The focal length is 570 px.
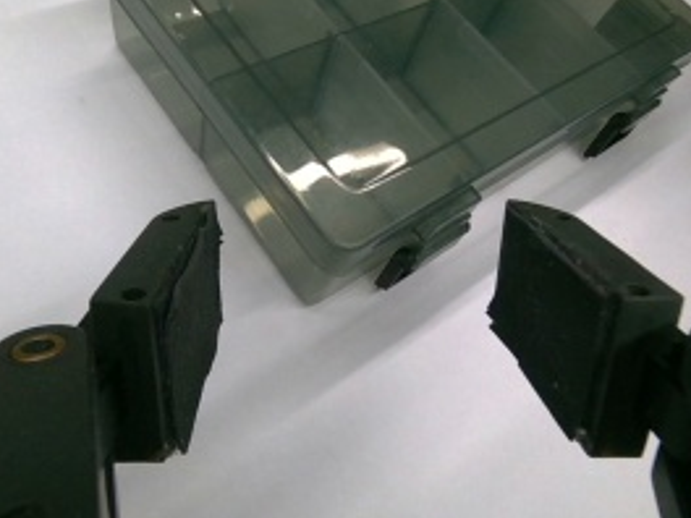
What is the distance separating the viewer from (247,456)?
0.16 m

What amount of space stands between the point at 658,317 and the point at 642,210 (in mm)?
184

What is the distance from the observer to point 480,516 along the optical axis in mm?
167

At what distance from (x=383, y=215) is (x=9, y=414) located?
103mm

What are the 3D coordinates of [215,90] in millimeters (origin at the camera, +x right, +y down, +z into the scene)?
(-36, -46, 154)

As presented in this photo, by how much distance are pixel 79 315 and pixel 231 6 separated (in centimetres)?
10.3

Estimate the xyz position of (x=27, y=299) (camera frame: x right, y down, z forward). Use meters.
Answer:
(-0.092, 0.012, 0.160)

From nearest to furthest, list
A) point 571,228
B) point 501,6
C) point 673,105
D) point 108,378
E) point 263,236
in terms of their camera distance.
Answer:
point 108,378
point 571,228
point 263,236
point 501,6
point 673,105

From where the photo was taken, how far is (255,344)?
0.17 meters

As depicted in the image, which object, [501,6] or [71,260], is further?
[501,6]

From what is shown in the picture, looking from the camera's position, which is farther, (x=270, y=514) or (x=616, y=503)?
(x=616, y=503)

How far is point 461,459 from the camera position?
17.3 cm

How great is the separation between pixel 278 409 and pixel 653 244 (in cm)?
16.7

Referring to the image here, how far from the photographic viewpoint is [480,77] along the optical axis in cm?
20.3

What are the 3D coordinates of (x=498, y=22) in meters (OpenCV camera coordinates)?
(0.065, -0.101, 0.242)

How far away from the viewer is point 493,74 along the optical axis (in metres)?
0.20

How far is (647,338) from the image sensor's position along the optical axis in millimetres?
80

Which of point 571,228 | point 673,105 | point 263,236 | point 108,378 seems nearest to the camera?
point 108,378

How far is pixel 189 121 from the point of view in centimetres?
18.3

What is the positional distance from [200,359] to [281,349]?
0.270 feet

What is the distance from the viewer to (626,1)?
24.6 centimetres

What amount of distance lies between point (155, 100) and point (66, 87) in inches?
1.20

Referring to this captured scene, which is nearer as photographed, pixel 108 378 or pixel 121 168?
pixel 108 378
